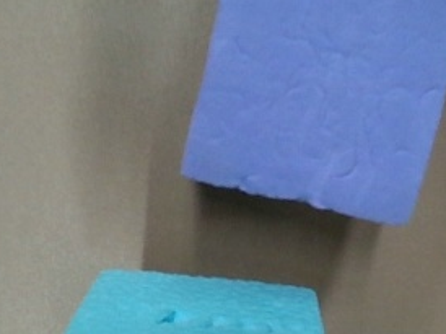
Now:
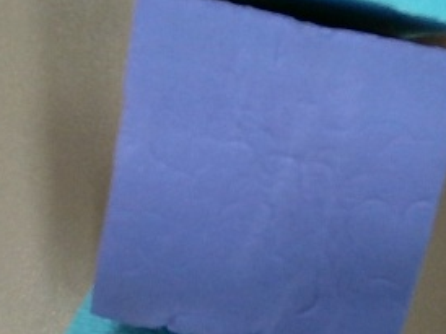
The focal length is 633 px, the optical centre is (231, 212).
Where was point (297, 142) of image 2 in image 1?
[344, 41]
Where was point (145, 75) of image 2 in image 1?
out of view
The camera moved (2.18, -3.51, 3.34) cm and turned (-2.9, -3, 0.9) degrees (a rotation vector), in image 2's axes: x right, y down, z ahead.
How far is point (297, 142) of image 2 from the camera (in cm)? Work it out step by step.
Same point in image 1: (344, 41)
Lens distortion: small
With the camera's turn undone = (344, 41) rotated by (2.9, 3, -0.9) degrees = (378, 2)
Shift in y = 2 - 142 = -140 px
Pixels from centre = 2 - 212 = -210 px
Depth = (focal length · move down - pixels from centre · move ahead) / shift = (633 · (-3.51) - (-210) · 3.34) / (-140) = (-2221.83 - (-701.4)) / (-140) = -1520.43 / (-140) = 10.9 cm
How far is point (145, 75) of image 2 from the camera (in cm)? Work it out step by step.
Same point in image 1: out of view, so can't triangulate
Depth ≈ 10.5 cm
